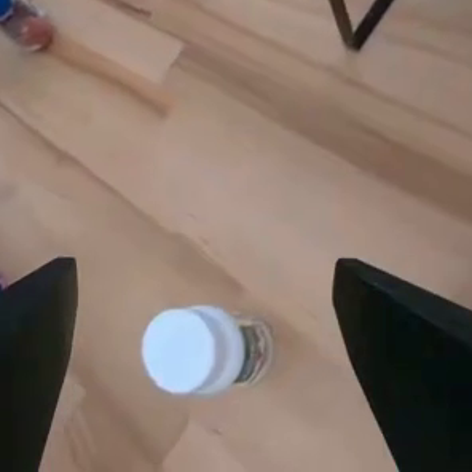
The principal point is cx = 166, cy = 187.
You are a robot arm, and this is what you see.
how far is the white-capped bottle from the camera along each axis (x right, y down, z forward)? give three numbers in centimeters. Answer: (1.8, 8.3, 26.7)
